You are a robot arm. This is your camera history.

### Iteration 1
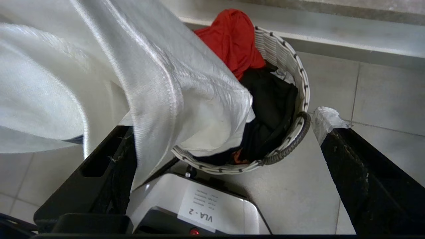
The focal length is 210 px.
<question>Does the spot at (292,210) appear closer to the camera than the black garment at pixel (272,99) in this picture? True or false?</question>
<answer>False.</answer>
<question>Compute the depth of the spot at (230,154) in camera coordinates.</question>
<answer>529 millimeters.</answer>

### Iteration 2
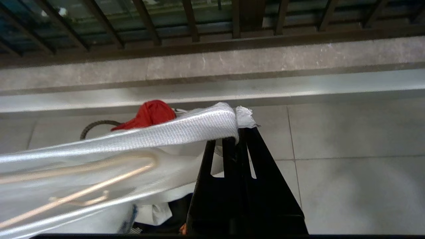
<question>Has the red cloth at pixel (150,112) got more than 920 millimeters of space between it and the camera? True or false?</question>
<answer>False.</answer>
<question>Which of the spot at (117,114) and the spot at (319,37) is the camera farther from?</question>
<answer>The spot at (117,114).</answer>
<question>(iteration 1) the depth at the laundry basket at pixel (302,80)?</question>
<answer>472 millimeters.</answer>
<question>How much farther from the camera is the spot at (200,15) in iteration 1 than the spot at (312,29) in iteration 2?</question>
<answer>149 millimeters.</answer>
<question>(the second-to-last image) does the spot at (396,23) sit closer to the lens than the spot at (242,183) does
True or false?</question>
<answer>True.</answer>
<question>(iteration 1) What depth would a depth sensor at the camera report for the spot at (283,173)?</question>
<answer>761 millimeters.</answer>
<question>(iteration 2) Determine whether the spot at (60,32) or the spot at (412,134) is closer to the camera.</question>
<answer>The spot at (60,32).</answer>
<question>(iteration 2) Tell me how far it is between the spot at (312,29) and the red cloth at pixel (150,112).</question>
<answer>538 millimeters.</answer>
